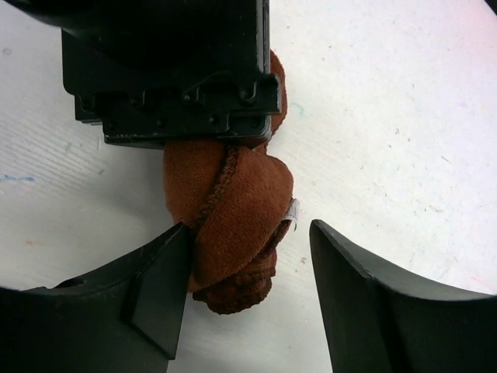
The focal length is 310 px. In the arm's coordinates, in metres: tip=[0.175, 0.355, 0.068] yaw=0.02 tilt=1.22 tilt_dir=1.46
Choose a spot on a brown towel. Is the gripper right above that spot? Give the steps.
Brown towel: at (230, 192)
Spot straight below the gripper: (251, 228)
Error right in the picture ≈ -0.017 m
Error up in the picture ≈ 0.009 m
Picture right, in the arm's axes = (cos(yaw), sin(yaw)) = (cos(0.02), sin(0.02)) = (1.000, 0.020)
Picture up, in the arm's axes = (-sin(yaw), cos(yaw)) = (-0.020, 1.000)
Move = error right · picture right + error up · picture up = -0.017 · (1.000, 0.020) + 0.009 · (-0.020, 1.000) = (-0.017, 0.009) m
New position = tip + move = (0.175, 0.355) + (-0.017, 0.009) = (0.158, 0.364) m
Length of the move = √((-0.017)² + 0.009²) = 0.019 m
Lined up (within 0.02 m)? 0.019 < 0.02, so yes
